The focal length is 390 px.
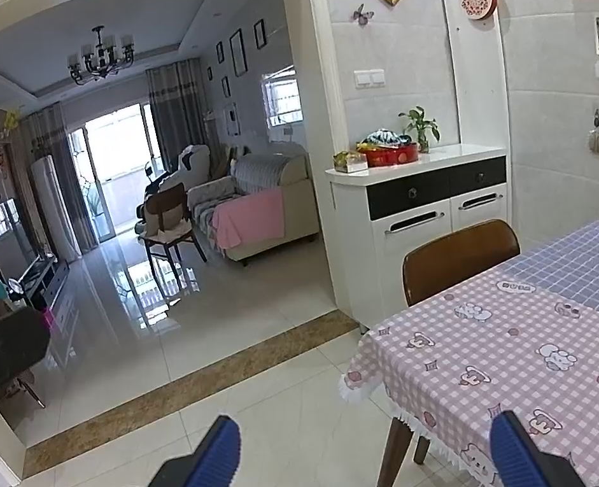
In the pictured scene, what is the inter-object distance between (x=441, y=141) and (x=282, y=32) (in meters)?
1.961

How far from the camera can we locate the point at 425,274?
906 millimetres

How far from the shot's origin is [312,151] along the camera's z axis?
1990mm

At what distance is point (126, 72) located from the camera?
17.838 feet

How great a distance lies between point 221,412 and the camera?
166.9 cm

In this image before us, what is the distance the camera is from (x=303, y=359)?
75.46 inches

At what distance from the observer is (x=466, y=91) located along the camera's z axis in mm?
1914

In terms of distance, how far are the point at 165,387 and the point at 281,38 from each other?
290.2 centimetres

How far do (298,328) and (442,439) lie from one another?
1.679 m

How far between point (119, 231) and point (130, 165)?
1.091 meters

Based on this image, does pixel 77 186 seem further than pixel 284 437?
Yes

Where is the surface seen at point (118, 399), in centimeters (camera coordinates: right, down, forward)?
(-105.8, 81.2, 192.0)

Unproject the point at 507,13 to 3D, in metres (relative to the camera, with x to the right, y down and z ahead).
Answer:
(0.937, -1.208, 1.510)

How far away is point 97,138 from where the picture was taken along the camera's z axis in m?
5.648

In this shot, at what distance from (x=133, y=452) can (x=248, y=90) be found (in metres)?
3.791

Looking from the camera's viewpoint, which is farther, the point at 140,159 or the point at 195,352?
the point at 140,159

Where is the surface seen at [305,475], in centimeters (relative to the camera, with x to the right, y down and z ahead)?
(-0.3, 82.3, 123.0)

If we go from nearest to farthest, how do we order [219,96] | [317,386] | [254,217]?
1. [317,386]
2. [254,217]
3. [219,96]

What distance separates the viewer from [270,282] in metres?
2.910

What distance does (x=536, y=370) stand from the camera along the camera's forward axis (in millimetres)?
544

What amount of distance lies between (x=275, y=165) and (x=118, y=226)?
3.838 m

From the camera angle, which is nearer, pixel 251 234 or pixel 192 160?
pixel 251 234

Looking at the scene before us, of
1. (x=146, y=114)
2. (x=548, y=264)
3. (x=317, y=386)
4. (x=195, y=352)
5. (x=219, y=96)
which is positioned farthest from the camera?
(x=146, y=114)
